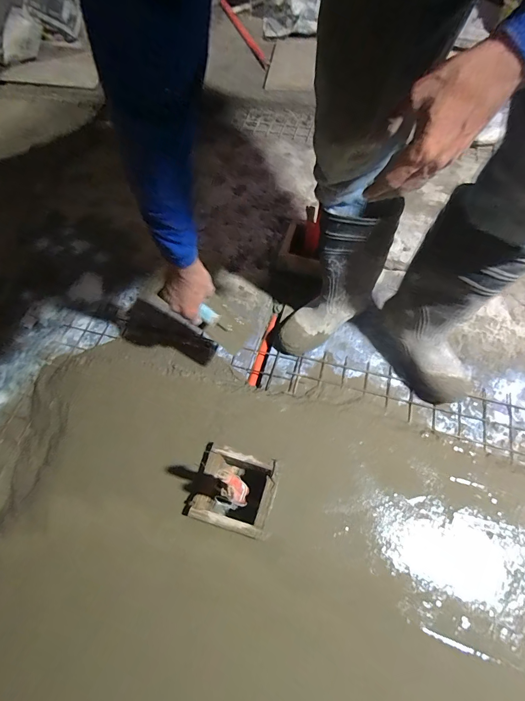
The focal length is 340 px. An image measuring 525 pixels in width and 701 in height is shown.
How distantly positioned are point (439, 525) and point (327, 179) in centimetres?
68.3

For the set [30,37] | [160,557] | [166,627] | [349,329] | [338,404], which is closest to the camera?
[166,627]

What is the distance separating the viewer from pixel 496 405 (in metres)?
0.809

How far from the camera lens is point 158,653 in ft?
1.905

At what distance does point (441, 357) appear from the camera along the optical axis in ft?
2.509

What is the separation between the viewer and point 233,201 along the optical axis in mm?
1200

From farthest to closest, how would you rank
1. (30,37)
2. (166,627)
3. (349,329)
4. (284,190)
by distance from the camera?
1. (30,37)
2. (284,190)
3. (349,329)
4. (166,627)

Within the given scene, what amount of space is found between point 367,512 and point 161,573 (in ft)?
1.368

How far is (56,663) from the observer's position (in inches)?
22.74

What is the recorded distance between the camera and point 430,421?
0.803m

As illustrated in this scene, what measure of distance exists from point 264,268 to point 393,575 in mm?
822

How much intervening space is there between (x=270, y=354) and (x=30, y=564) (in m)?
0.666

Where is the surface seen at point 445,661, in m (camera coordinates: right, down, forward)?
(0.317, 0.540, 0.597)

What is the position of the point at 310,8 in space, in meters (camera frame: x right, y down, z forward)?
(0.214, -1.510, 1.520)

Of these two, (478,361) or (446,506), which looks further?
(478,361)

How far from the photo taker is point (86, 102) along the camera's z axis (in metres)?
1.489

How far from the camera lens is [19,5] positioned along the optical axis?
147.2 centimetres

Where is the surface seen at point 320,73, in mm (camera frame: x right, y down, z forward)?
(81, -389, 483)

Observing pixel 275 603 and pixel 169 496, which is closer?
pixel 275 603

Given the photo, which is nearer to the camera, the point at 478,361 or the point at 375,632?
the point at 375,632

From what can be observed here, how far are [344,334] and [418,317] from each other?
21.8 cm

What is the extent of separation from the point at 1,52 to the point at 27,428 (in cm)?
183.1

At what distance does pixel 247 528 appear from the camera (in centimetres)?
66.2
